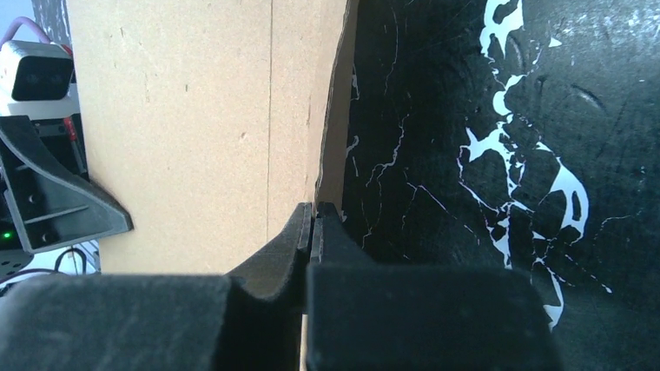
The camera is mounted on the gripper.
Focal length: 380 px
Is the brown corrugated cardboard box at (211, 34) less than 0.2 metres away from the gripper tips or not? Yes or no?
Yes
